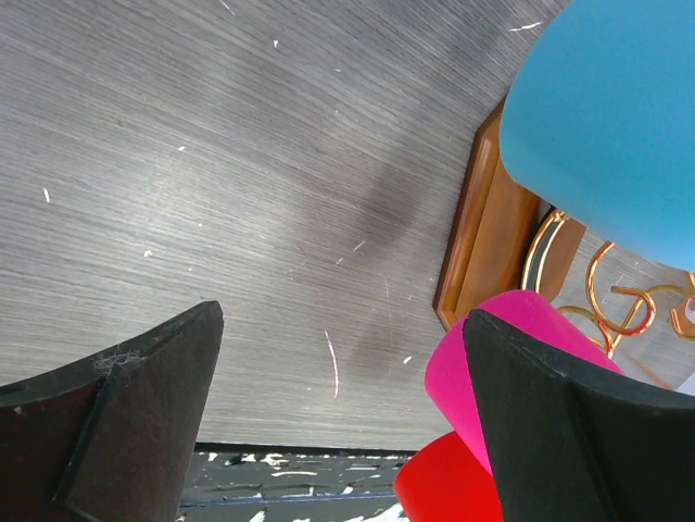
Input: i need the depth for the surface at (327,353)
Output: Along the camera's viewing axis, the surface at (327,353) is 342 millimetres out.
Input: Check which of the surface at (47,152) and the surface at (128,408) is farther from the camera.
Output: Depth comparison of the surface at (47,152) and the surface at (128,408): the farther is the surface at (47,152).
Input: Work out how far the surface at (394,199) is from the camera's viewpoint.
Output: In camera coordinates, the surface at (394,199) has a depth of 292 millimetres.
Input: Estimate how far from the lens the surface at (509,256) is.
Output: Measured from the camera, the surface at (509,256) is 343 millimetres away.
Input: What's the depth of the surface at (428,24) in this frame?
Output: From the lens, the surface at (428,24) is about 240 millimetres away.
